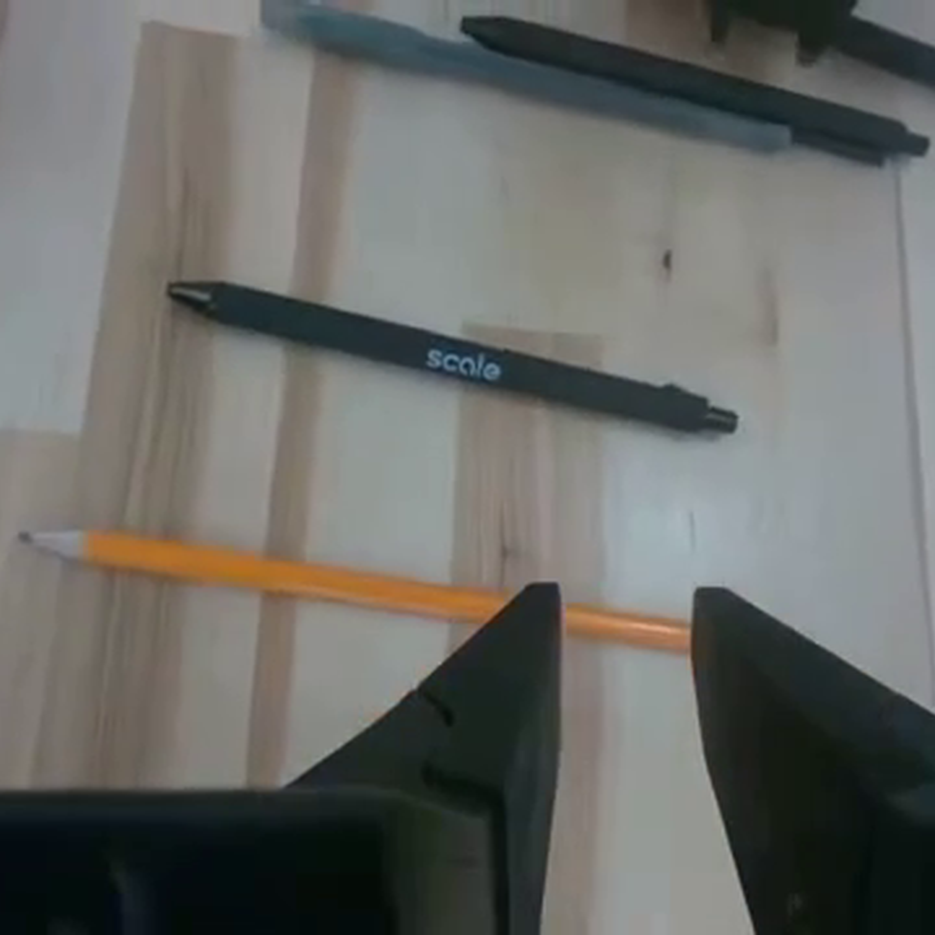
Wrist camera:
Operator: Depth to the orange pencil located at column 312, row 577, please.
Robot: 7.7 in
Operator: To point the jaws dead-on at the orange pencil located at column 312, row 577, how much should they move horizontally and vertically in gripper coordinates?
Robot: left 2.6 in, down 1.4 in
